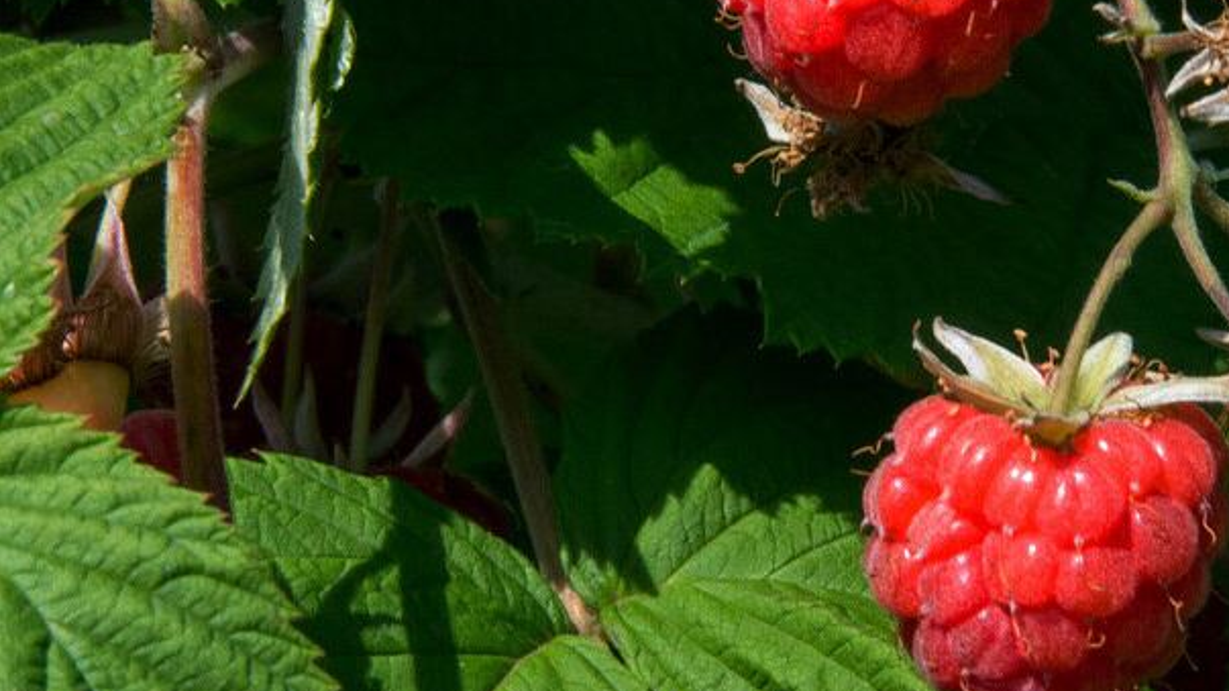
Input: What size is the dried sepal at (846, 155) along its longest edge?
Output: 1.6 centimeters
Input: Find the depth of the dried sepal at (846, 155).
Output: 22.3 centimeters
